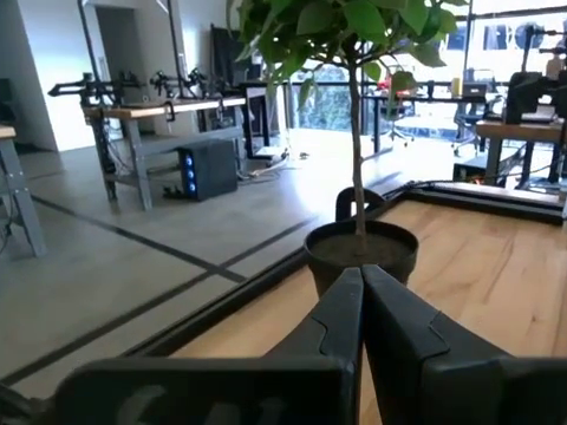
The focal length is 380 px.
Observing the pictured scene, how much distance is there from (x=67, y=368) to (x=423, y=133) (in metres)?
4.427

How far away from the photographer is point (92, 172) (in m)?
4.701

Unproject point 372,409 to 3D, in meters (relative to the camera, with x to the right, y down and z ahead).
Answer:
(0.076, 0.168, 0.317)

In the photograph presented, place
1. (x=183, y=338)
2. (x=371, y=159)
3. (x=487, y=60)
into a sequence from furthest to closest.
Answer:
(x=371, y=159)
(x=487, y=60)
(x=183, y=338)

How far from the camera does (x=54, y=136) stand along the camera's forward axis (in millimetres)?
5052

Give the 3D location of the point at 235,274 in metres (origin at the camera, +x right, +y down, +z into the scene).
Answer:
(-0.275, 0.366, 2.297)

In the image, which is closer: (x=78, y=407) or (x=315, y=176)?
(x=78, y=407)

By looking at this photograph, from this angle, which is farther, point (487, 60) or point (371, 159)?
point (371, 159)

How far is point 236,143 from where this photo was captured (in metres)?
4.169

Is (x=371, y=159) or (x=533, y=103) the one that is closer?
(x=533, y=103)

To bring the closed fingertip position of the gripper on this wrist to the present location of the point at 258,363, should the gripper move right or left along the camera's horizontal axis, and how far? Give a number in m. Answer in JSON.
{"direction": "left", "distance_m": 0.024}

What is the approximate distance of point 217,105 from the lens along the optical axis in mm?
3788

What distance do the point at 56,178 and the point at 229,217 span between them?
2.455 m

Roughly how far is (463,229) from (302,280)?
1.053ft

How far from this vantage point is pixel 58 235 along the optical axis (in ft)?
10.065

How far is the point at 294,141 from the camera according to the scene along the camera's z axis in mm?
5417

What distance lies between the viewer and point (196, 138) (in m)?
3.749

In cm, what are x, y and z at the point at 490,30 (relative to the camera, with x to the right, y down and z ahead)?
(198.5, -175.2, 346.8)

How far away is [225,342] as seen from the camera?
16.45 inches

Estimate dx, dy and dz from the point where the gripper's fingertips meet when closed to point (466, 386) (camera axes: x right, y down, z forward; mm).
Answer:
(0, 0, -65)

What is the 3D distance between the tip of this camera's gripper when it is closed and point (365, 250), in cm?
30.6

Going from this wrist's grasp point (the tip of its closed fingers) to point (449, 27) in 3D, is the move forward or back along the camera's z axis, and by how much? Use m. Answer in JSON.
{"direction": "forward", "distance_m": 0.210}

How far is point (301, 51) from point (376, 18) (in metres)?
0.062

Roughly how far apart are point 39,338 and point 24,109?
4.312 m

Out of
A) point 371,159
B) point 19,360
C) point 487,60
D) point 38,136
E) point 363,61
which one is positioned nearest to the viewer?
point 363,61

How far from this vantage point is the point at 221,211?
337.6 centimetres

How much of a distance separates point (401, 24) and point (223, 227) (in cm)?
281.9
